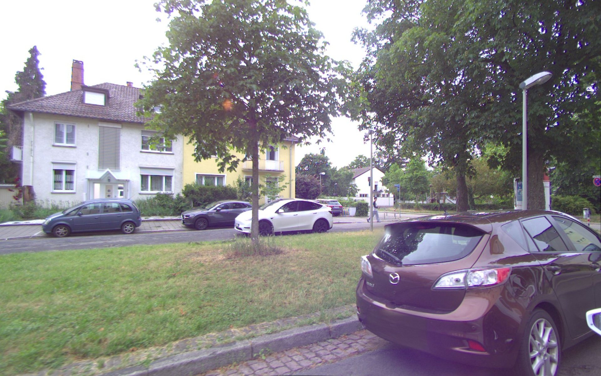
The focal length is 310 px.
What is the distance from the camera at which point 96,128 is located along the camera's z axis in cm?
2139

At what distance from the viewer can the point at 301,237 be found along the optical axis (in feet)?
36.3

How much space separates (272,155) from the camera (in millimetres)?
28650

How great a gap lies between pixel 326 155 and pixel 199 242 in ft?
161

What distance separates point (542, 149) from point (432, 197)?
37217 mm

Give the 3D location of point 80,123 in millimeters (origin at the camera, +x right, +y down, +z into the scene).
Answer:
(-15125, -4323, 20955)

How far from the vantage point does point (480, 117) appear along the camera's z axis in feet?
32.1

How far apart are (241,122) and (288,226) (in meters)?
6.49

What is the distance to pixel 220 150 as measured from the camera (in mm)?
9704

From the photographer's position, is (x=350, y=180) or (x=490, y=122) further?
(x=350, y=180)

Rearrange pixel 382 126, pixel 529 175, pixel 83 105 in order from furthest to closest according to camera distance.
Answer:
pixel 83 105 → pixel 382 126 → pixel 529 175

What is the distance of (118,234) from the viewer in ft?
44.9

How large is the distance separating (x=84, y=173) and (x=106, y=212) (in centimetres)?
852

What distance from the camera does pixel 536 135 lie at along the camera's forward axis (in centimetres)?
1147

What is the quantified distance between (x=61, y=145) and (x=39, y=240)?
11653 mm

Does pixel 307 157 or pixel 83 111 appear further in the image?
pixel 307 157

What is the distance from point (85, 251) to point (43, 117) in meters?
16.7

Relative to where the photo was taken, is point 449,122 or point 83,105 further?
point 83,105

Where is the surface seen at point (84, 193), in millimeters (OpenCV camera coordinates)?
(-14846, 210, 20907)

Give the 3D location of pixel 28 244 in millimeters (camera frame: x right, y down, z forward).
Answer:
(-9543, 1826, 10729)

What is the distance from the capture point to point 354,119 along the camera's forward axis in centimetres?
783

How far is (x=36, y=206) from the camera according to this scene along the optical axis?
18424mm

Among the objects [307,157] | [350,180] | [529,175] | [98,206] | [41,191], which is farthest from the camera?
[350,180]
